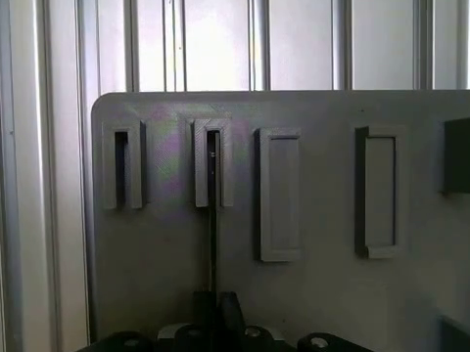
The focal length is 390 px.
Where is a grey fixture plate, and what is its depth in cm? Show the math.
Pixel: (302, 279)
Edge pixels: (294, 92), (294, 340)
Apparent size = 340 - 92 = 248 px
Actual size ≈ 11.5 cm
Depth = focal length × actual size / apparent size = 390 × 11.5 / 248 = 18.1 cm
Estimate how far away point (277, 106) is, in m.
0.17
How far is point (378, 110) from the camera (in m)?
0.17
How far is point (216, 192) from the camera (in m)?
0.15
